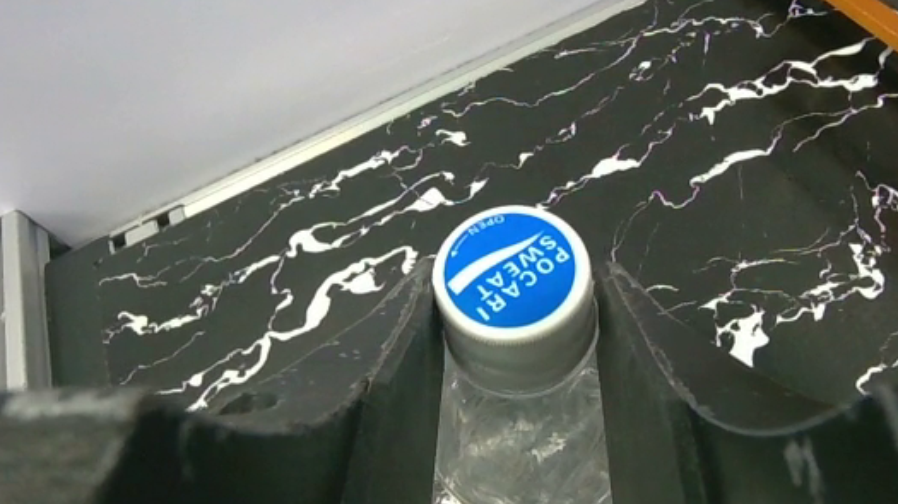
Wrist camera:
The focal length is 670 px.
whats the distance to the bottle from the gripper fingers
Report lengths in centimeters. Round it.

4 centimeters.

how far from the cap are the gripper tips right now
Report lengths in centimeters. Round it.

3 centimeters.

